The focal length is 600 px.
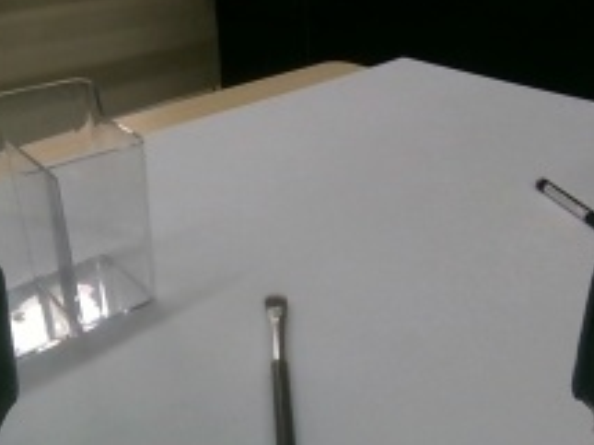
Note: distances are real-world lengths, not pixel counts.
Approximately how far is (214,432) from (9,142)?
0.159m

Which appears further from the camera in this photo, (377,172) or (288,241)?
(377,172)

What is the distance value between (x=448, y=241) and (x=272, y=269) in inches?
4.26

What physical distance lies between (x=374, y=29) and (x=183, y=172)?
3.604 ft

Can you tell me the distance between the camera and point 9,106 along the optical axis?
0.263 metres

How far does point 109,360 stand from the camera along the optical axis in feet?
0.846

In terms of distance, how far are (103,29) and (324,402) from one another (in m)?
1.638

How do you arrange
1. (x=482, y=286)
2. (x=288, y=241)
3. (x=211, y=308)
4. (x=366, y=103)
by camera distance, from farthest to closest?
(x=366, y=103) > (x=288, y=241) > (x=482, y=286) > (x=211, y=308)

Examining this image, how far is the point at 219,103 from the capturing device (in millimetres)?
635

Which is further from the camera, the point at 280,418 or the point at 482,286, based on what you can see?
the point at 482,286

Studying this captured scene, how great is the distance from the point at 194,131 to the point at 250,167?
0.089 metres

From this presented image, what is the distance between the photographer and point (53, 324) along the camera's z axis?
0.256m

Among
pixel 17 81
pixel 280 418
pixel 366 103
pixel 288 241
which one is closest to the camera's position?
pixel 280 418

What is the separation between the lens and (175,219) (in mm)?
370

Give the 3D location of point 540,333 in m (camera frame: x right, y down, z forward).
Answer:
(0.113, 0.052, 0.292)

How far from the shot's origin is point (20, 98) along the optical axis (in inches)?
10.44

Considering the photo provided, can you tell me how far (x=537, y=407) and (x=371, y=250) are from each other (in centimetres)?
12.8

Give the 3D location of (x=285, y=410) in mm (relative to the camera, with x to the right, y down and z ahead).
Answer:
(-5, 75, 235)

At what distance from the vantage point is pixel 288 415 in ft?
0.766

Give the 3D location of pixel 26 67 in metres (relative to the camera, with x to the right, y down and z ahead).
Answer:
(-0.709, -0.405, 1.518)

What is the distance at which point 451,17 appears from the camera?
125.3cm

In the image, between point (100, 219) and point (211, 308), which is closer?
point (100, 219)

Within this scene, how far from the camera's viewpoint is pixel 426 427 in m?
0.238
